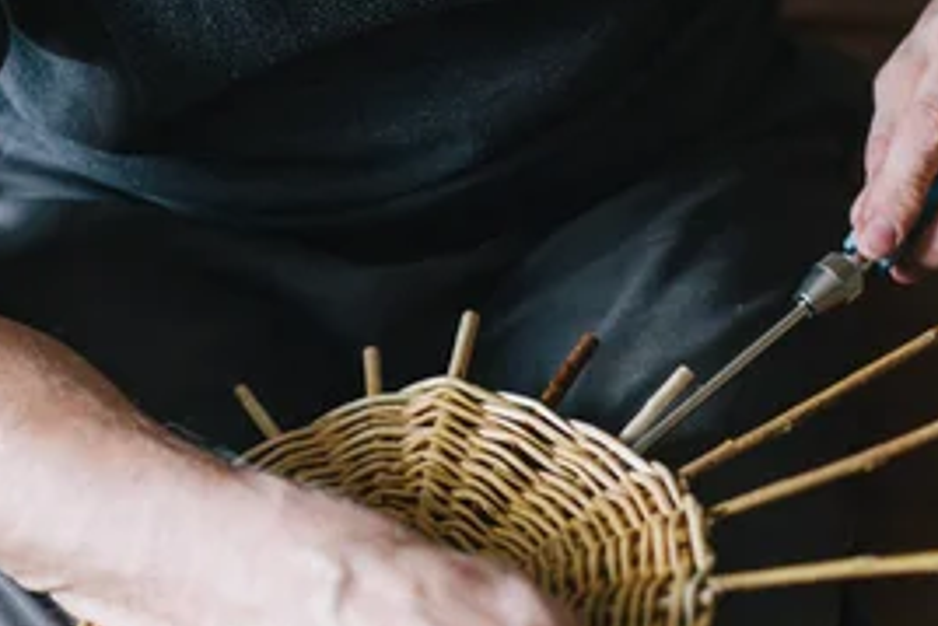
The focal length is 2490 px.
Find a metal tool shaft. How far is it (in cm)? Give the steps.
Position in the image: (722, 375)
Opposite edges: (638, 449), (806, 306)
Size in pixels = √((806 - 638)² + (449 - 306)²) = 221 px
Physical size ≈ 8.0 cm
Depth = focal length × physical size / size in pixels = 2490 × 8.0 / 221 = 90.1 cm
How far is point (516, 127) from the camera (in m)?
0.965
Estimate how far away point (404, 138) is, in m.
0.958
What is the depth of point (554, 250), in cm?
101.1
